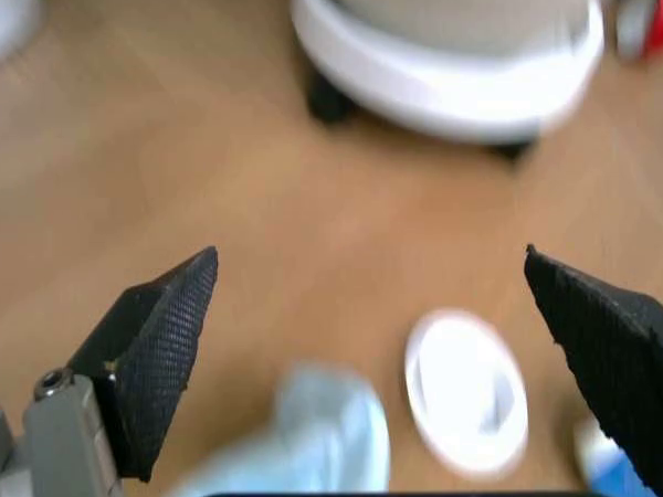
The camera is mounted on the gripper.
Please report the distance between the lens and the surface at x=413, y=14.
The surface at x=413, y=14 sits about 35.1 cm away.

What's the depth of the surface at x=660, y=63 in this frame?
It's roughly 64.2 cm from the lens.

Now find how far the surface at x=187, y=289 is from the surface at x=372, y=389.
They're about 23.1 cm apart.

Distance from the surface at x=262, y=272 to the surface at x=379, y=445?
About 17.2 cm, straight-line.

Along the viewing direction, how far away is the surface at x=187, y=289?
About 9.8 cm from the camera.

